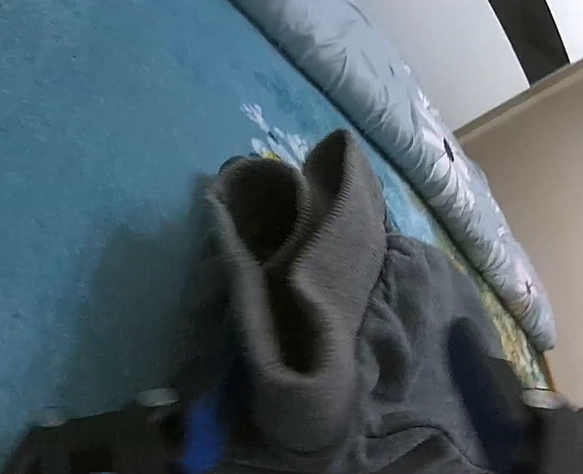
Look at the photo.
Q: Please tell me the depth of the spot at [36, 370] as seen from the camera. [millimetres]
A: about 103 millimetres
Q: Need the farther of the spot at [175, 29] and the spot at [490, 431] from the camera.
A: the spot at [175, 29]
Q: how far is it the spot at [175, 29] to the spot at [503, 309]
[millimetres]
A: about 857 millimetres
